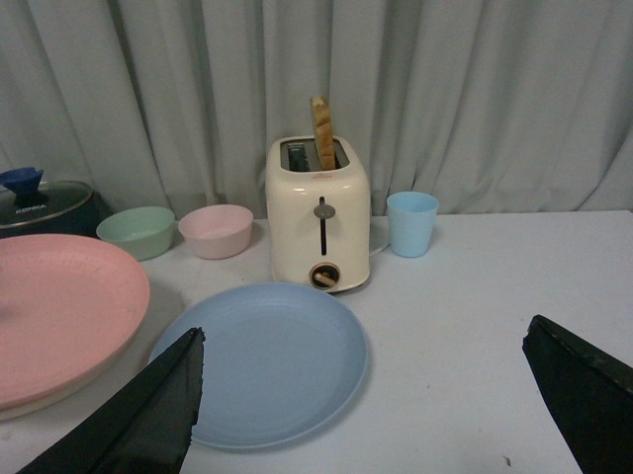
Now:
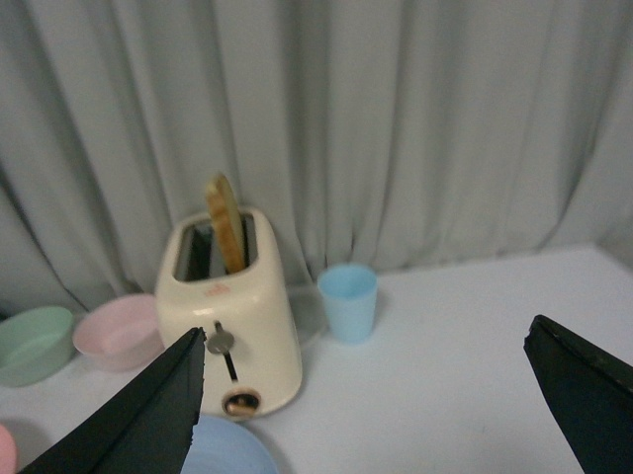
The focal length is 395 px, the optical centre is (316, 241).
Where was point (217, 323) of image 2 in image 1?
[321, 198]
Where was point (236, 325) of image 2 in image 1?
[335, 203]
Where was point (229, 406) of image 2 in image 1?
[317, 275]
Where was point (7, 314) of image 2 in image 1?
[117, 210]
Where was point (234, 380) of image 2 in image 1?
[323, 254]
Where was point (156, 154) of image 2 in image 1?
[268, 78]
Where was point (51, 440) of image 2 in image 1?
[165, 295]
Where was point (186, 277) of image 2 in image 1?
[291, 170]
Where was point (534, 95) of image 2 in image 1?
[592, 58]
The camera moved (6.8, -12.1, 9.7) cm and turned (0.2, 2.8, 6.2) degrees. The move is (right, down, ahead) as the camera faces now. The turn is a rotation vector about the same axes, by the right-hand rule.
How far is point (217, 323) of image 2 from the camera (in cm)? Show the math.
Same point in image 1: (321, 198)
Lens distortion: small
Corrected for the turn = (321, 198) rotated by (-0.2, -2.8, -6.2) degrees = (297, 200)
Disparity in y = 200 - 323 = -123 px
Pixels from centre = 200 - 241 = -41 px
Depth = (focal length * move down - pixels from centre * move ahead) / disparity = (395 * (-12.1) - (-41) * 9.7) / (-123) = (-4779.5 - (-397.7)) / (-123) = -4381.8 / (-123) = 35.6 cm
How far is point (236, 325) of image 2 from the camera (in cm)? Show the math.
Same point in image 1: (335, 203)
Lens distortion: small
Corrected for the turn = (335, 203) rotated by (-0.2, -2.8, -6.2) degrees = (312, 204)
Disparity in y = 204 - 325 = -121 px
Pixels from centre = 204 - 241 = -37 px
Depth = (focal length * move down - pixels from centre * move ahead) / disparity = (395 * (-12.1) - (-37) * 9.7) / (-121) = (-4779.5 - (-358.9)) / (-121) = -4420.6 / (-121) = 36.5 cm
